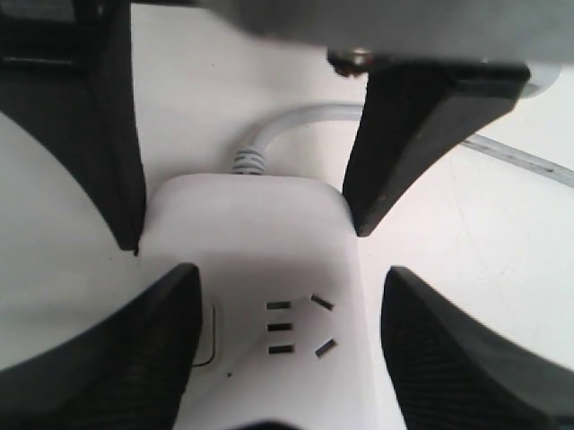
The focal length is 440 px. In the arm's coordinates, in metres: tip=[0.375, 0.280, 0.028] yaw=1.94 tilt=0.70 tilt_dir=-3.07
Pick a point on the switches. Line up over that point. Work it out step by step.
Switches: at (208, 335)
Where the gripper would land: (279, 320)
Error right in the image ≈ -0.021 m
Error up in the image ≈ -0.005 m
Image right, in the arm's axes = (cos(yaw), sin(yaw)) = (cos(1.94), sin(1.94)) = (-0.361, 0.933)
Image up, in the arm's axes = (-sin(yaw), cos(yaw)) = (-0.933, -0.361)
Move = error right × image right + error up × image up = -0.021 × (-0.361, 0.933) + (-0.005) × (-0.933, -0.361) = (0.012, -0.018) m
Goal = tip + move = (0.375, 0.280) + (0.012, -0.018) = (0.387, 0.262) m
Length of the move = √(0.012² + (-0.018)²) = 0.022 m
Already lined up (within 0.02 m)? 0.022 ≥ 0.02, so no
